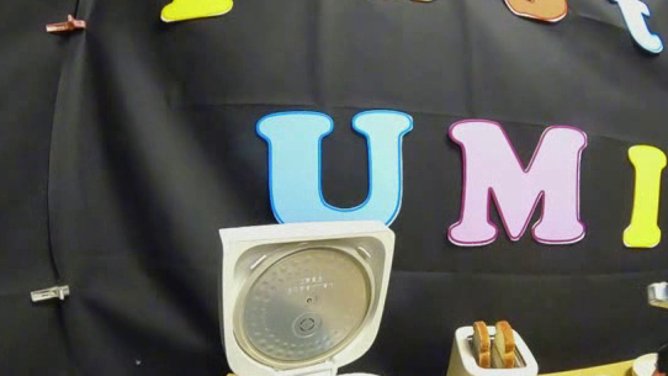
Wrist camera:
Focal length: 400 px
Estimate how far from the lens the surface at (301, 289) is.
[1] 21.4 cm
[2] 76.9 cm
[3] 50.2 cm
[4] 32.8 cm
3
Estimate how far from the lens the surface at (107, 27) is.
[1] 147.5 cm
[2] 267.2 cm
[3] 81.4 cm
3
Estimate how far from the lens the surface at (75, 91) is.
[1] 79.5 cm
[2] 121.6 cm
1
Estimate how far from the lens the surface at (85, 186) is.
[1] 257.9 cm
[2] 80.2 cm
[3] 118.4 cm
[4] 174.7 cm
2
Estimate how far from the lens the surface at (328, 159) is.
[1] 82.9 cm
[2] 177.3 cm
1
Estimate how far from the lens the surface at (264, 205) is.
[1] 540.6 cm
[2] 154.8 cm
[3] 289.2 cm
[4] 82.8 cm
4
